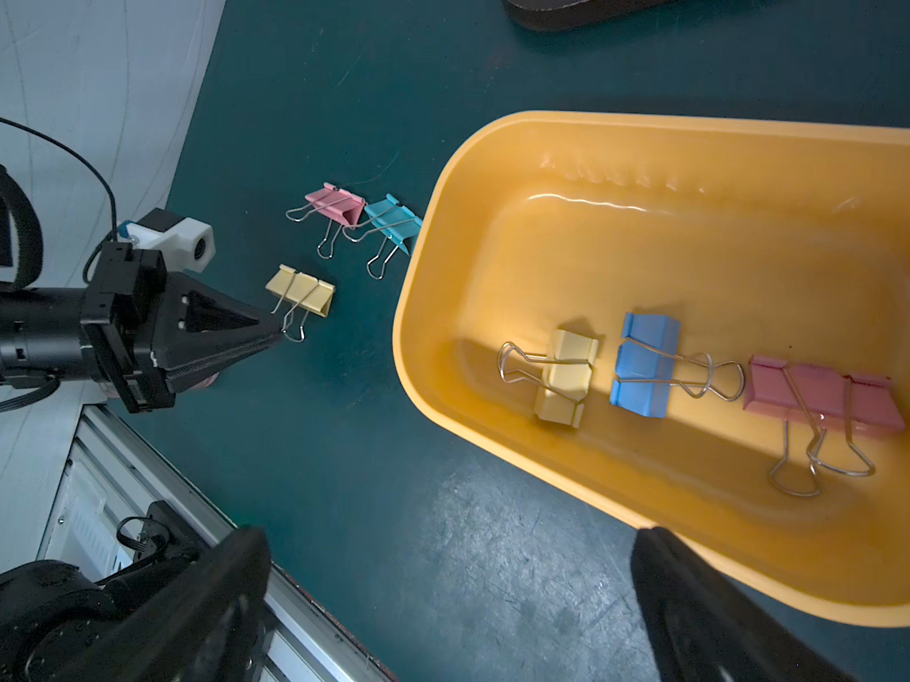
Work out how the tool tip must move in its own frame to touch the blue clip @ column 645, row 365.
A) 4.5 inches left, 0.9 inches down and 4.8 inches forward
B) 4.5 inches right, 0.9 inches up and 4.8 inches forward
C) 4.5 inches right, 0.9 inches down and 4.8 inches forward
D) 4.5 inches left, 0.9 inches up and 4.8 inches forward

C

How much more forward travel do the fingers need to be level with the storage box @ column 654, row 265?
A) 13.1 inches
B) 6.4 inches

B

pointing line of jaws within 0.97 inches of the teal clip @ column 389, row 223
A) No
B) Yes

A

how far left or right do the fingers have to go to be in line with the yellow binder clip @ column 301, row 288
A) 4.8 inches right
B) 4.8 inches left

B

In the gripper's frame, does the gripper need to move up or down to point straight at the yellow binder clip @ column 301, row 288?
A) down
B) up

A

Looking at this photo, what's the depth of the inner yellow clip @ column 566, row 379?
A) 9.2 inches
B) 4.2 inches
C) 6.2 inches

A

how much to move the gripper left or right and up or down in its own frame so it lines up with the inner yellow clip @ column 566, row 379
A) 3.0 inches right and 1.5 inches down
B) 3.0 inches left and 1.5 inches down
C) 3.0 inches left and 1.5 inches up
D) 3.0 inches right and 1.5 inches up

A

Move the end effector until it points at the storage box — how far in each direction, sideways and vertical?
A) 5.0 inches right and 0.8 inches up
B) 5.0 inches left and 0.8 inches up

A

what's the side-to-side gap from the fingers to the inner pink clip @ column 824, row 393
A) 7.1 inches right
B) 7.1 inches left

A

